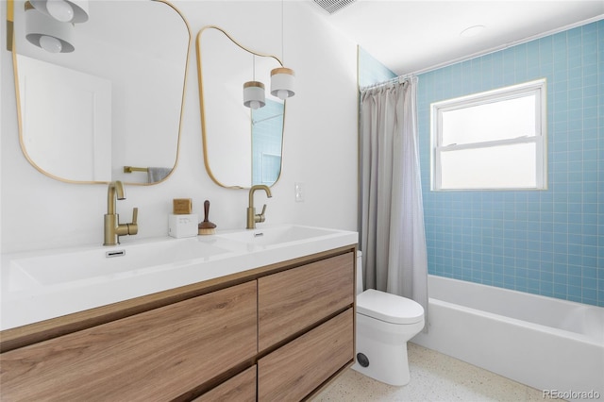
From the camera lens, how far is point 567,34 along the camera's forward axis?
2.15m

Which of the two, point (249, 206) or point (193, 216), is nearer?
point (193, 216)

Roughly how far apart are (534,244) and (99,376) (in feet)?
9.48

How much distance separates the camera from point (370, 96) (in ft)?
7.78

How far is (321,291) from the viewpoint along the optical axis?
1166 millimetres

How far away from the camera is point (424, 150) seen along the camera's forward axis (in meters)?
2.85

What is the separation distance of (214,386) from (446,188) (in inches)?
106

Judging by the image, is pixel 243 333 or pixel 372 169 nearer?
pixel 243 333

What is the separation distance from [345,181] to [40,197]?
6.08 feet

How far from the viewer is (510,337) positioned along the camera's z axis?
1.72 meters

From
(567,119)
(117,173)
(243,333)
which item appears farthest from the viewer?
(567,119)

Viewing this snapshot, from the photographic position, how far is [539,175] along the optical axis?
230 centimetres

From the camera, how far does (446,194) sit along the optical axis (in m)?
2.74

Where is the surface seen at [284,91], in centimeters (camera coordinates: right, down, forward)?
(-10, -65, 164)

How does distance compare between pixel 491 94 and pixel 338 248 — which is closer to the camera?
pixel 338 248

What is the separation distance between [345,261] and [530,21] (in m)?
2.35

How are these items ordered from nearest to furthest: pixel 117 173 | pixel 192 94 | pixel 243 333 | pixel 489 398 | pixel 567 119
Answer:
pixel 243 333, pixel 117 173, pixel 192 94, pixel 489 398, pixel 567 119

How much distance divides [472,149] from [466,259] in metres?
1.06

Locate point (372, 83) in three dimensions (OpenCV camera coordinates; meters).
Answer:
(0.67, -1.11, 2.63)

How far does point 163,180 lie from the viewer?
3.94 ft

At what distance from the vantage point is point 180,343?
720 mm

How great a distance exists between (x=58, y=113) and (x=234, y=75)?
80 cm

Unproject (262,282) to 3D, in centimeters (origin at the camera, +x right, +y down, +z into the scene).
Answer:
(-13, 27, 93)
